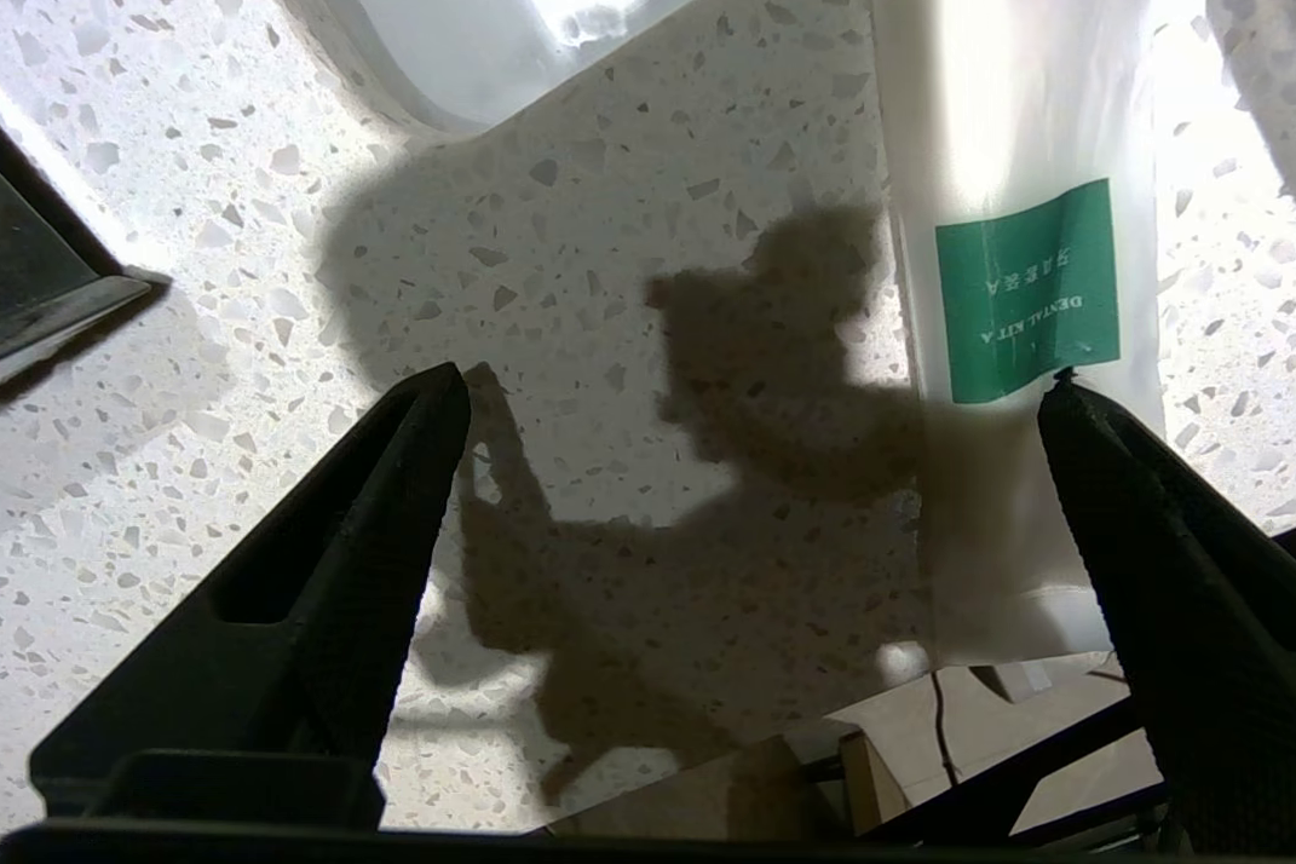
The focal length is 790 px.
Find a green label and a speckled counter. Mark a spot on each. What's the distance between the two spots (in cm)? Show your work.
Green label: at (1027, 289), depth ≈ 12.0 cm
Speckled counter: at (595, 176), depth ≈ 12.3 cm
Difference across the image ≈ 6.9 cm
Depth difference = 12.3 − 12.0 = 0.3 cm
Straight-line distance = √(difference across the image² + depth difference²) = √(6.9² + 0.3²) = 6.9 cm
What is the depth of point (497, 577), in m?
0.154
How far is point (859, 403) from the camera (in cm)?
13.6
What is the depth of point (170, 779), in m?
0.064
